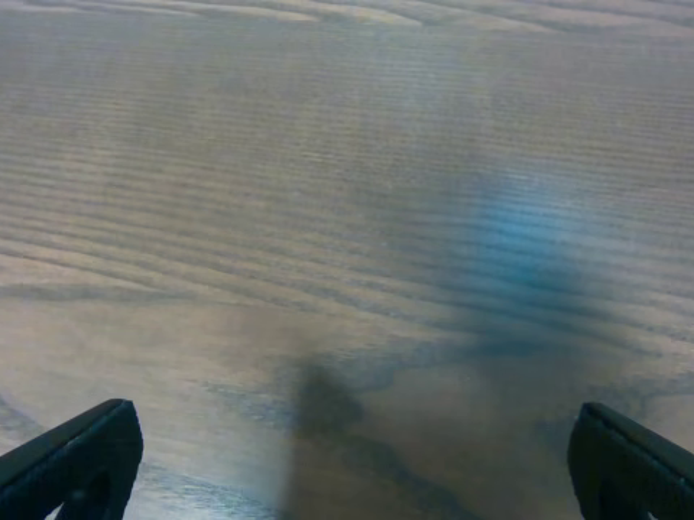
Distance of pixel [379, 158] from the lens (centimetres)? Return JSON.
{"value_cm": 22.7}
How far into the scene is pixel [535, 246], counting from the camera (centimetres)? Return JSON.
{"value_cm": 19.8}
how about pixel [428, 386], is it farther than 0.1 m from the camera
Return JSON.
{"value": true}
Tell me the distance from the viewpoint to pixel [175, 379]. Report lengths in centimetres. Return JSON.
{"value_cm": 18.5}
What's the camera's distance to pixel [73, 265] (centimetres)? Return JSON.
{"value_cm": 21.4}
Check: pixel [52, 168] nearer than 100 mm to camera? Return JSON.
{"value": false}
